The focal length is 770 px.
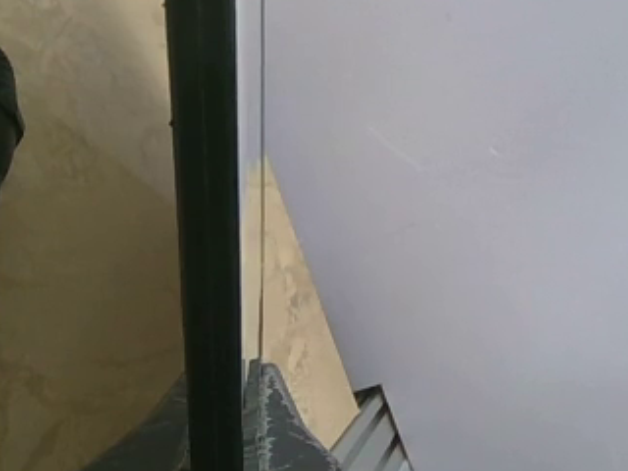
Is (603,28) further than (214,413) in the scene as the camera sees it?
Yes

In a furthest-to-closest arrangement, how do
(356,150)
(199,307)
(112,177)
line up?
(356,150) → (112,177) → (199,307)

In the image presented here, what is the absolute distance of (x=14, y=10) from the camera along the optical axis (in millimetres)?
375

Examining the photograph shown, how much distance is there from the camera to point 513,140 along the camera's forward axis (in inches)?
24.51

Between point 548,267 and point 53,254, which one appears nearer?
point 53,254

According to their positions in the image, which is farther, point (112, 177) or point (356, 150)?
point (356, 150)

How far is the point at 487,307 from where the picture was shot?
2.127 ft

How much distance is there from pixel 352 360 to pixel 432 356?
72 mm

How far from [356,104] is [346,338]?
0.206 m

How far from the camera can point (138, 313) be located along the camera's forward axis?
1.260ft

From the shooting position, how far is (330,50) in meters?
0.658

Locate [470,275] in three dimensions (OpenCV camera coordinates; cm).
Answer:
(13.0, 3.4, 64.8)

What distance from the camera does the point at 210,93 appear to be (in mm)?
66

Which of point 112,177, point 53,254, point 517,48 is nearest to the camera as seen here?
point 53,254

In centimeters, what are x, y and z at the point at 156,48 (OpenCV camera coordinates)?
(-10.6, -12.5, 51.0)

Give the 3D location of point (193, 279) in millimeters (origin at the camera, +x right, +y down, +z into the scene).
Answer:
(-12, 4, 74)

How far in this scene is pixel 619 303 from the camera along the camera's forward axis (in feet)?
2.017

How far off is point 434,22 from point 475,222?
0.166 meters

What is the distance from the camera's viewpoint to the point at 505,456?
66.6cm

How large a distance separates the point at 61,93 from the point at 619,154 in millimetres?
420

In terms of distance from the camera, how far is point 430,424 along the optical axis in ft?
2.235

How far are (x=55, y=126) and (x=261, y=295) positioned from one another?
0.210 m

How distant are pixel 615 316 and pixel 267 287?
0.283 meters
